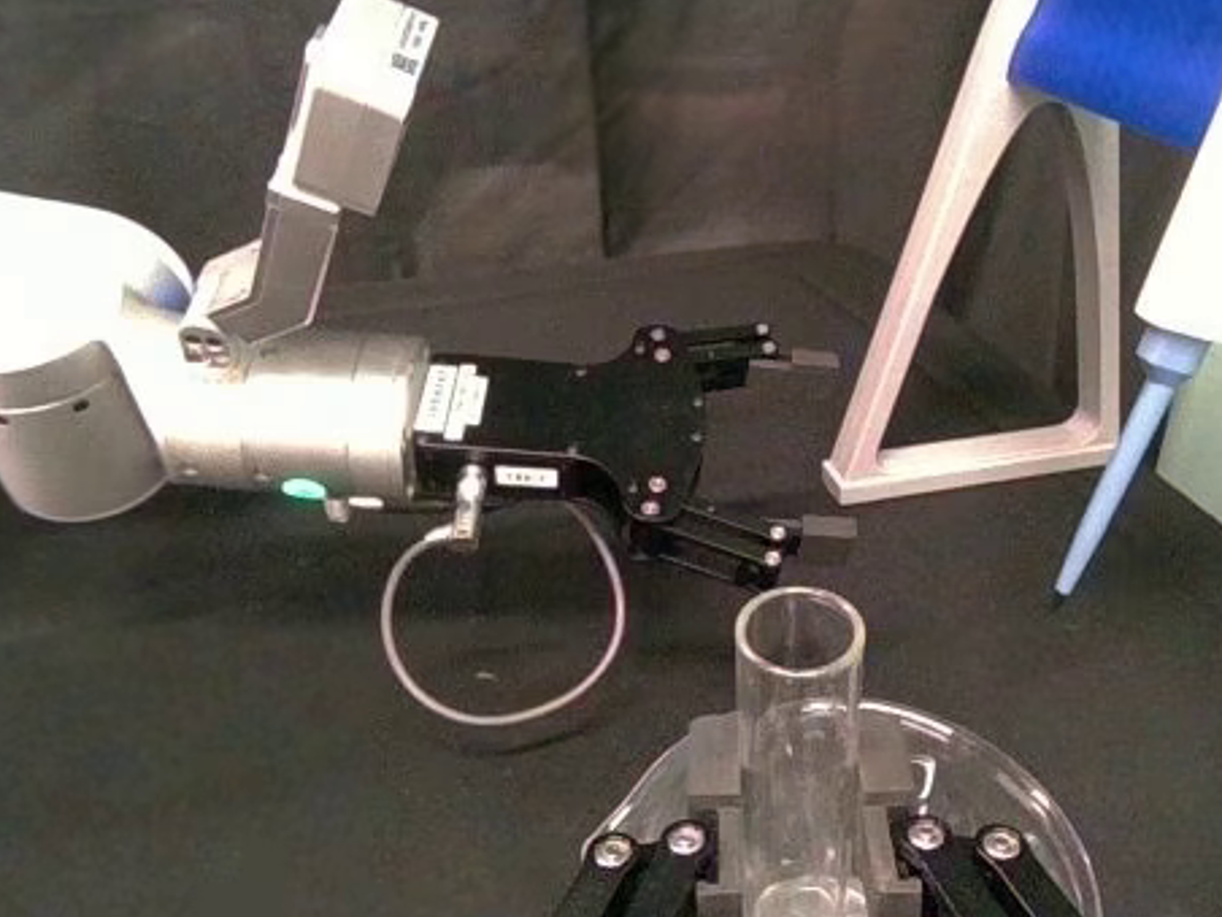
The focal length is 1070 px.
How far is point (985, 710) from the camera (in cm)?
41.8
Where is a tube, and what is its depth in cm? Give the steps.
Location: (798, 634)
Endpoints: (742, 776), (858, 776)
Size in the image = 858 - 742 = 116 px
True size ≈ 1.5 cm
Depth = focal length × true size / size in the image = 1070 × 1.5 / 116 = 13.8 cm
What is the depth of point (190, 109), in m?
0.677
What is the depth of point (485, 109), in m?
0.730
